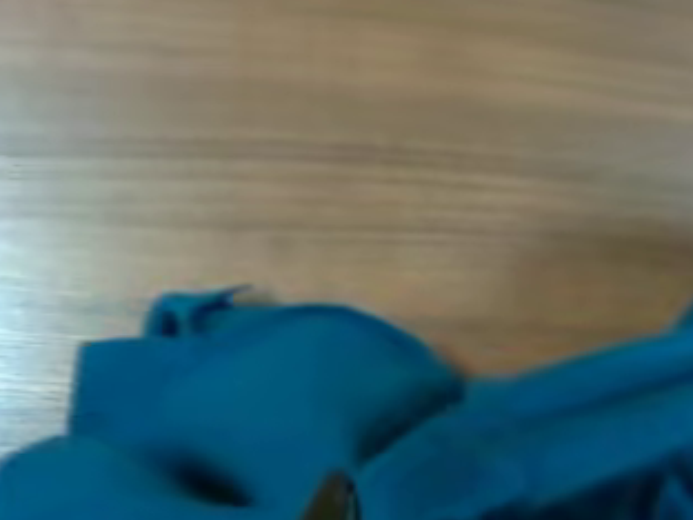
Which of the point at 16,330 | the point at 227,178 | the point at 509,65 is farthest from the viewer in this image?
the point at 509,65

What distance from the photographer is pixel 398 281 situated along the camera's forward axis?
0.43 m

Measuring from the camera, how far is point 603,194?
1.532ft

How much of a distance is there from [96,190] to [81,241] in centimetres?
3.1

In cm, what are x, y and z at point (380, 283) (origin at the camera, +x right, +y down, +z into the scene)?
(2.1, 1.4, 43.3)

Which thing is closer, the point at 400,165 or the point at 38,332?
the point at 38,332

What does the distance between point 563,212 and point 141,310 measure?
0.27 meters

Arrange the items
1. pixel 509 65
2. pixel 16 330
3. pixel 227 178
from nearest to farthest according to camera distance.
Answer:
pixel 16 330, pixel 227 178, pixel 509 65

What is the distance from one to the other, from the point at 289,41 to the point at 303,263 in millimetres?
142

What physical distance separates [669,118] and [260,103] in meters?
0.28

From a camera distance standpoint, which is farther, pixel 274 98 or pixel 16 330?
pixel 274 98

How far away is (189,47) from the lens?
1.454 feet

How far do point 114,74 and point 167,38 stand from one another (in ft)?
0.13

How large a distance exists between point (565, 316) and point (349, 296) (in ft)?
0.45

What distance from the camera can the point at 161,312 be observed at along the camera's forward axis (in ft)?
1.33

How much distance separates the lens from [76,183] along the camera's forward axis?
0.42m

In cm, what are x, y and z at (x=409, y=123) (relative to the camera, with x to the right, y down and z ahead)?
(4.0, -8.7, 45.6)

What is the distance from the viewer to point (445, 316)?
435mm

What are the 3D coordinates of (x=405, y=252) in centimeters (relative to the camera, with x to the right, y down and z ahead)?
(3.6, -0.5, 43.9)

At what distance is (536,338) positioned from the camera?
0.44 meters

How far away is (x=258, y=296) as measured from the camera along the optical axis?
42.1 cm

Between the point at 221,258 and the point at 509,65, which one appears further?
the point at 509,65

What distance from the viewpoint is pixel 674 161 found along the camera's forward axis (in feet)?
1.57
